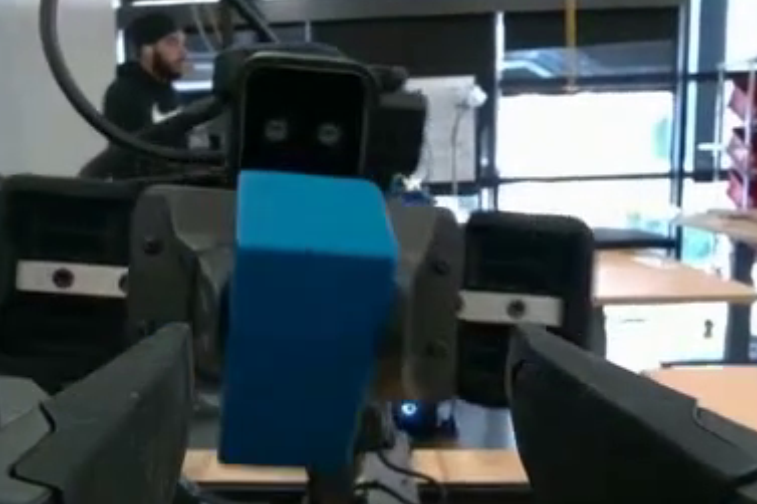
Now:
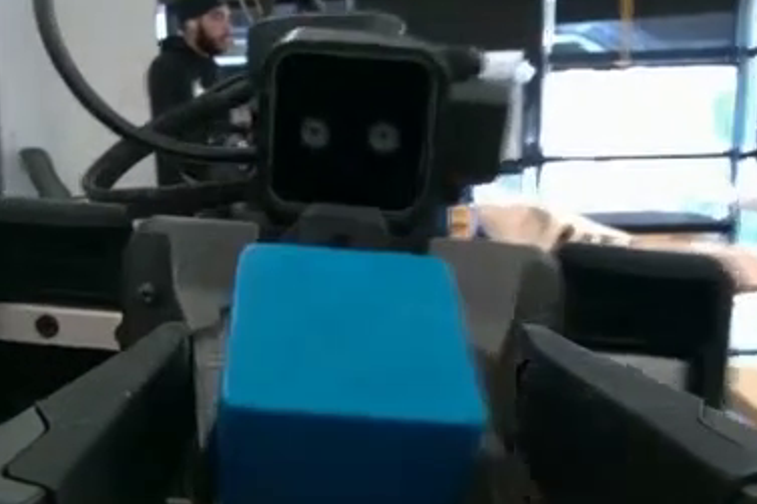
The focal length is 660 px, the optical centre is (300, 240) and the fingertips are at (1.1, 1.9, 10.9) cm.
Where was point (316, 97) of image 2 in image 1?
[278, 102]
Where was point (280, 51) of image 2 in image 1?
[250, 65]
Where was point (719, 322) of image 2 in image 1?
[586, 269]
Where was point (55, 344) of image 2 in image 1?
[69, 292]
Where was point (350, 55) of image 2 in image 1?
[305, 68]
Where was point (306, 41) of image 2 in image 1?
[270, 57]
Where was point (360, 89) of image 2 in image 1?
[311, 96]
